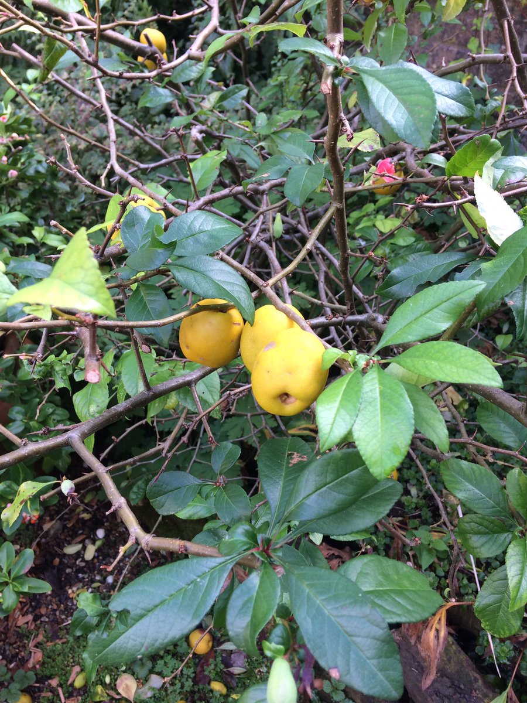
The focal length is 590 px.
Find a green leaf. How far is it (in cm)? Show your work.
Location: (160, 608)
Edges: (92, 659), (232, 558)
Span in pixels = sqrt((232 - 92)**2 + (659 - 558)**2) = 173 px
Real span ~ 8.2 cm
Distance = focal length * real span / span in pixels = 590 * 8.2 / 173 = 28.0 cm
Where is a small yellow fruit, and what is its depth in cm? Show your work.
Location: (288, 372)
Edges: (271, 413), (306, 331)
Span in pixels = sqrt((306 - 271)**2 + (413 - 331)**2) = 89 px
Real span ~ 4.7 cm
Distance = focal length * real span / span in pixels = 590 * 4.7 / 89 = 31.2 cm
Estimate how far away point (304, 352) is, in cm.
30.9
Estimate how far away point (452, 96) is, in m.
0.380
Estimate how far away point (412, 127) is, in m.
0.294
